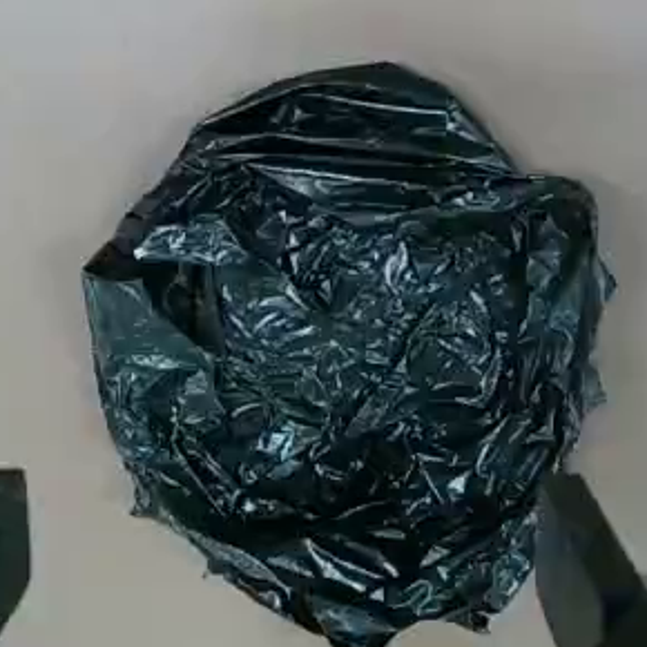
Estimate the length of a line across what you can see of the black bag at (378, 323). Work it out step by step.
True size ≈ 32.9 cm
Endpoints: (206, 558), (504, 154)
Size in the image = sqrt((504 - 206)^2 + (558 - 154)^2) = 502 px
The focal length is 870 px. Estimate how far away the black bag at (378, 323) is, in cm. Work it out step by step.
Depth = focal length * true size / size in the image = 870 * 32.9 / 502 = 57.0 cm
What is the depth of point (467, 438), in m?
0.60
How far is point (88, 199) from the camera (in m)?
0.57
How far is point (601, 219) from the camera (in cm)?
58.0
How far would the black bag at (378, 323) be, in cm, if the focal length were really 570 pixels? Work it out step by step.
Depth = focal length * true size / size in the image = 570 * 32.9 / 502 = 37.4 cm
